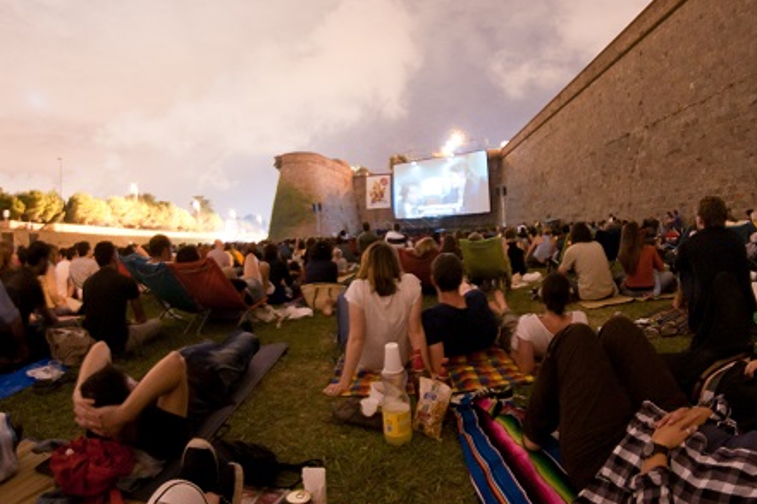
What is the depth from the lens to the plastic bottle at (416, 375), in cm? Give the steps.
Opposite edges: (420, 353), (418, 397)
Real size across the line of sight ~ 34.9 cm
Size in pixels = sqrt((420 - 418)**2 + (397 - 353)**2) = 44 px
Focal length ~ 500 px
Distance from the camera = focal length * real size / size in pixels = 500 * 34.9 / 44 = 396.6 cm
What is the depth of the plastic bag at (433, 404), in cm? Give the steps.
Opposite edges: (436, 379), (430, 438)
Real size across the line of sight ~ 35.6 cm
Size in pixels = sqrt((436 - 430)**2 + (438 - 379)**2) = 59 px
Distance from the camera = focal length * real size / size in pixels = 500 * 35.6 / 59 = 301.7 cm
